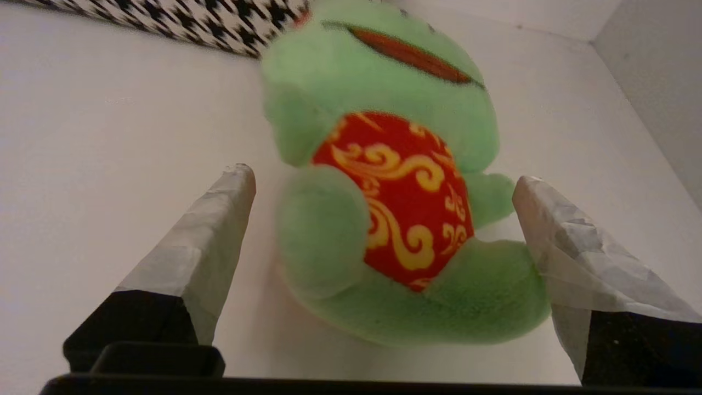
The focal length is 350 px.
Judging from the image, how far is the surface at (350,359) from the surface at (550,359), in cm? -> Roughly 10.2 cm in a straight line.
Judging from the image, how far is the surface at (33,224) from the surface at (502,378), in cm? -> Roughly 24.0 cm in a straight line.
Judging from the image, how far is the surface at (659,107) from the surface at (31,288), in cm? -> Roughly 47.9 cm in a straight line.
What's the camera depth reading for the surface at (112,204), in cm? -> The depth is 18.7 cm.
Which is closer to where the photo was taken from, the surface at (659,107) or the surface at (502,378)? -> the surface at (502,378)
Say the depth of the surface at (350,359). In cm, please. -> The camera is 16.1 cm from the surface at (350,359).
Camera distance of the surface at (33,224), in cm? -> Roughly 17.2 cm from the viewpoint.
